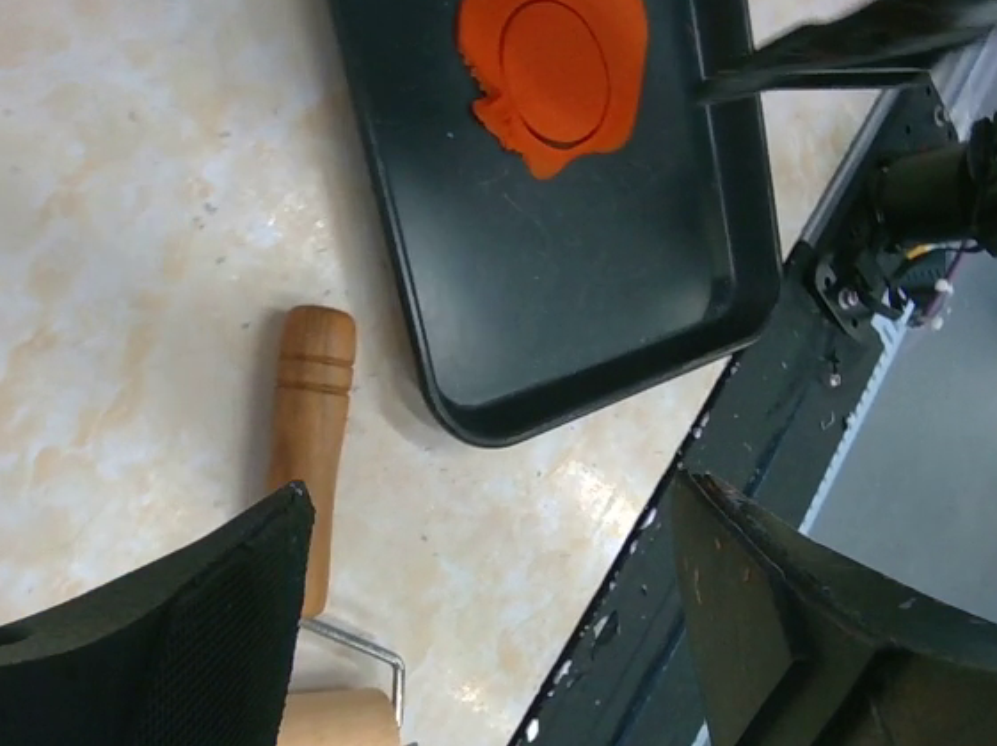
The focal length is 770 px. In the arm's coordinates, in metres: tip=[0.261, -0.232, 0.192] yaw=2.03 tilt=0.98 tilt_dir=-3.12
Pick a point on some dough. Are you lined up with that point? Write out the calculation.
Dough: at (541, 144)
Spot straight below the gripper: (271, 442)
Gap right in the picture ≈ 0.131 m
Gap up in the picture ≈ 0.136 m
Picture right, in the arm's axes = (cos(yaw), sin(yaw)) = (cos(2.03), sin(2.03)) = (-0.443, 0.896)
Picture up, in the arm's axes = (-sin(yaw), cos(yaw)) = (-0.896, -0.443)
Move = gap right * picture right + gap up * picture up = 0.131 * (-0.443, 0.896) + 0.136 * (-0.896, -0.443) = (-0.180, 0.057) m
New position = tip + move = (0.261, -0.232) + (-0.180, 0.057) = (0.081, -0.175) m
Distance to move = sqrt((-0.180)^2 + 0.057^2) = 0.189 m
Lined up (within 0.02 m)? 0.189 >= 0.02, so no
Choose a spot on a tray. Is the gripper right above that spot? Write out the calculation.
Tray: at (574, 290)
Spot straight below the gripper: (271, 442)
Gap right in the picture ≈ 0.157 m
Gap up in the picture ≈ 0.069 m
Picture right, in the arm's axes = (cos(yaw), sin(yaw)) = (cos(2.03), sin(2.03)) = (-0.443, 0.896)
Picture up, in the arm's axes = (-sin(yaw), cos(yaw)) = (-0.896, -0.443)
Move = gap right * picture right + gap up * picture up = 0.157 * (-0.443, 0.896) + 0.069 * (-0.896, -0.443) = (-0.131, 0.110) m
New position = tip + move = (0.261, -0.232) + (-0.131, 0.110) = (0.130, -0.122) m
Distance to move = sqrt((-0.131)^2 + 0.110^2) = 0.171 m
Lined up (within 0.02 m)? 0.171 >= 0.02, so no
